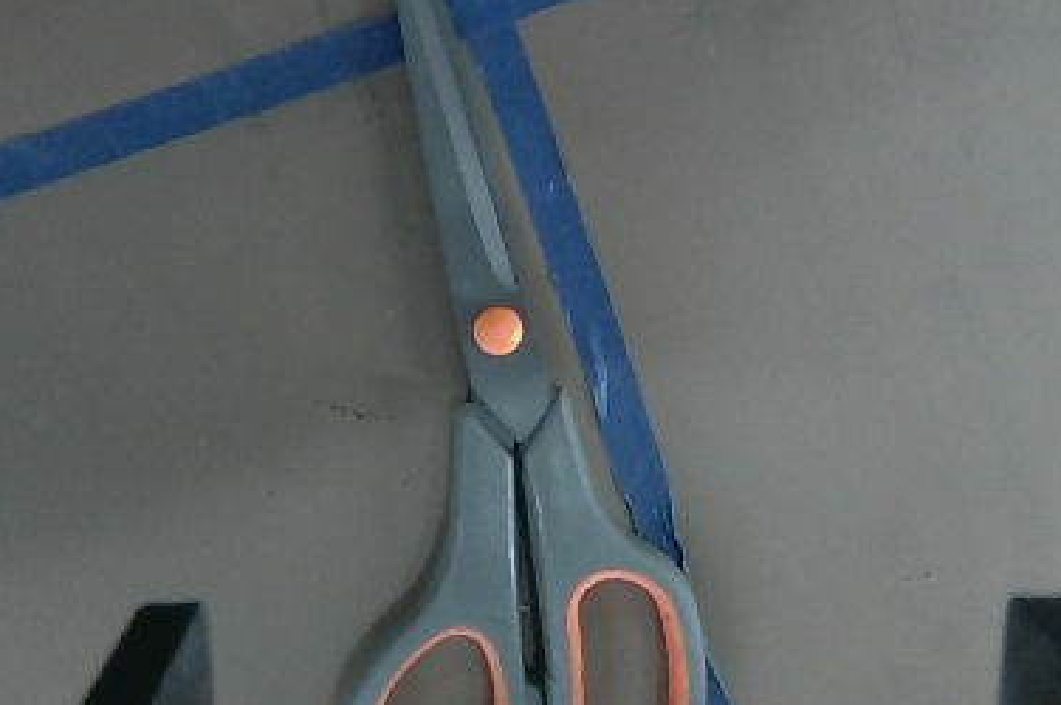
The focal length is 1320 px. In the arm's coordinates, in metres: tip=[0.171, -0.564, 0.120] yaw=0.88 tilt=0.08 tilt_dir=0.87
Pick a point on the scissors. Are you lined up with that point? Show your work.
Scissors: at (529, 542)
Going straight down, the gripper lands at: (533, 370)
Error right in the picture ≈ -0.002 m
Error up in the picture ≈ -0.039 m
Picture right, in the arm's axes = (cos(yaw), sin(yaw)) = (cos(0.88), sin(0.88)) = (0.637, 0.771)
Picture up, in the arm's axes = (-sin(yaw), cos(yaw)) = (-0.771, 0.637)
Move = error right × picture right + error up × picture up = -0.002 × (0.637, 0.771) + (-0.039) × (-0.771, 0.637) = (0.029, -0.026) m
Goal = tip + move = (0.171, -0.564) + (0.029, -0.026) = (0.200, -0.590) m
Length of the move = √(0.029² + (-0.026)²) = 0.039 m
Lined up (within 0.02 m)? 0.039 ≥ 0.02, so no
